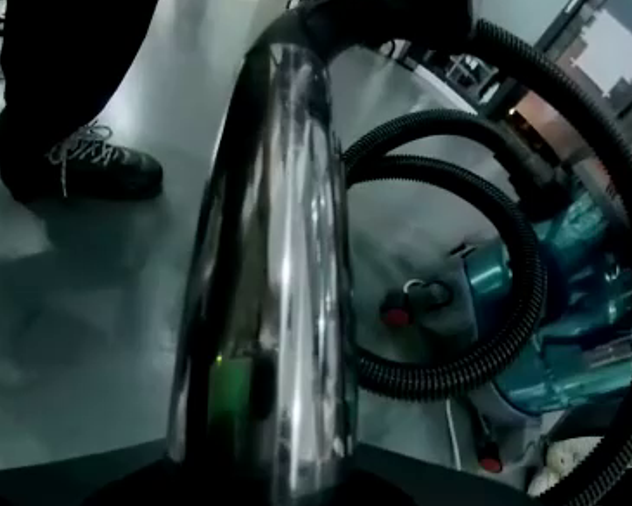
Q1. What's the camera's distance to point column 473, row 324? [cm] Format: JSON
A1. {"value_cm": 36.2}

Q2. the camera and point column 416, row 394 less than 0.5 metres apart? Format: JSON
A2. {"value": true}

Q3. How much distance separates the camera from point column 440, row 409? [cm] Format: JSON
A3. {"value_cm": 38.9}

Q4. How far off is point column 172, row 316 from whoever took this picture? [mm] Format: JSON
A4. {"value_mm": 284}

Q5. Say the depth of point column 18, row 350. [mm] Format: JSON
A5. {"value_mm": 167}

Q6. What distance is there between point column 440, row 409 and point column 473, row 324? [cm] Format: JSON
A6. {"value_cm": 15.8}

